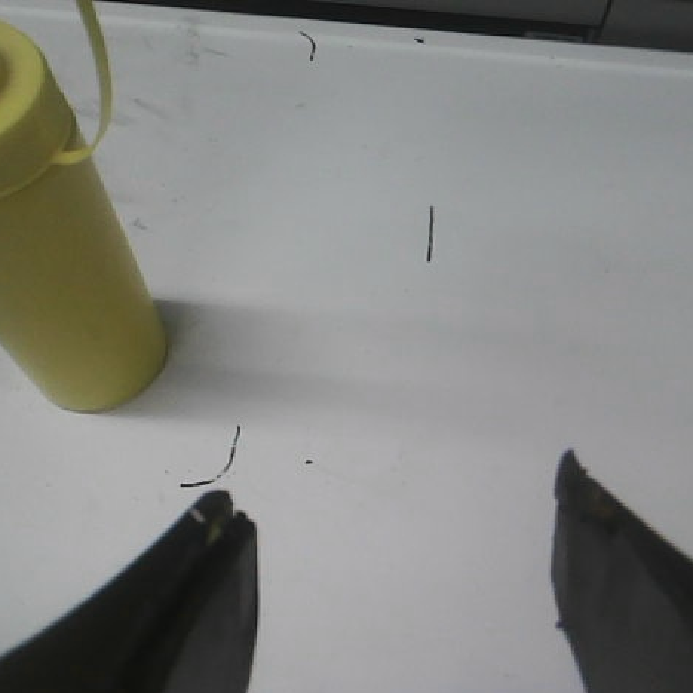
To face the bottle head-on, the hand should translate 117 mm to the left and 23 mm up.
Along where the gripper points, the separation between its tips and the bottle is 126 mm.
